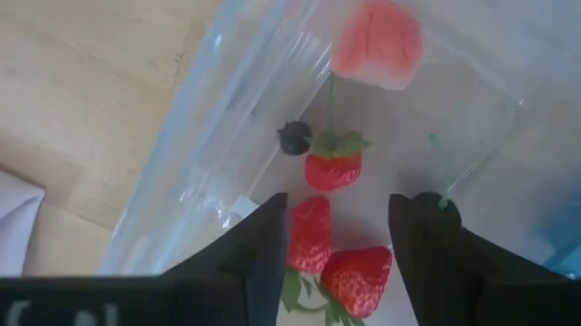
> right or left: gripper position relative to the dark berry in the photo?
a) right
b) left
a
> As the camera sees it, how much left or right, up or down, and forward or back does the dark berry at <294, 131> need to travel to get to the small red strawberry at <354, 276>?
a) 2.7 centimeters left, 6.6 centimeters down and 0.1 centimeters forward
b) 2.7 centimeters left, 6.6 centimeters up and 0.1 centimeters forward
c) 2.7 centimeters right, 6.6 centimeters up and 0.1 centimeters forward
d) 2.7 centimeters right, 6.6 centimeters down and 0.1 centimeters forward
d
